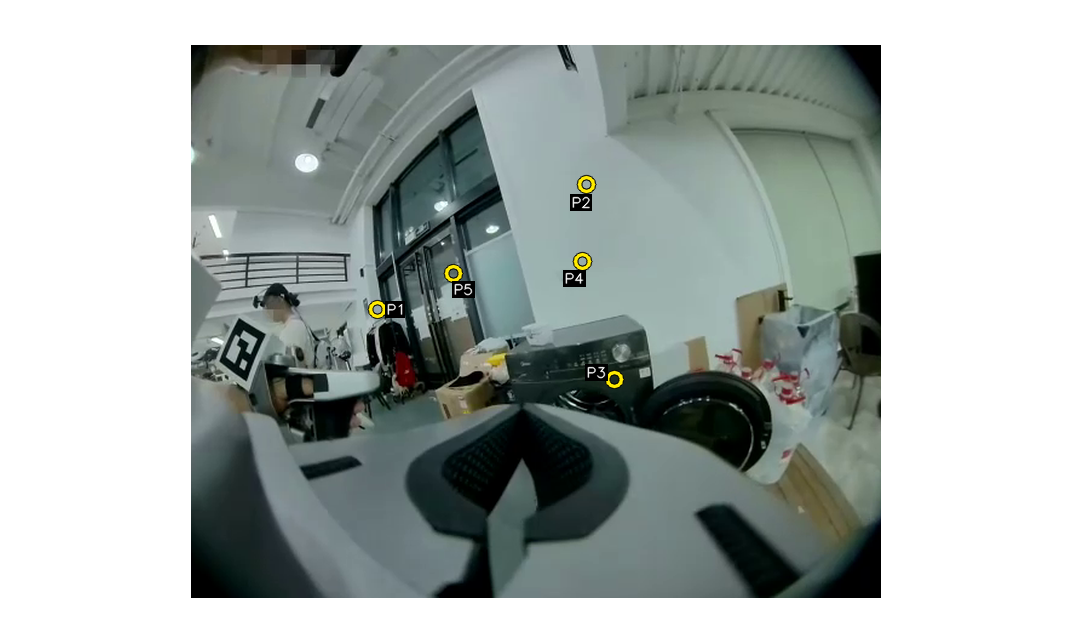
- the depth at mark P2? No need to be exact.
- Somewhere near 4 ft.
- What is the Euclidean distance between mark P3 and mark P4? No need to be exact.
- Straight line: 3 ft.
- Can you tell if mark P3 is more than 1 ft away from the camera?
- yes
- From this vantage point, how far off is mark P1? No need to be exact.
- I'd estimate 10 ft.
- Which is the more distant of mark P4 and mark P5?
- Mark P5 is further away.
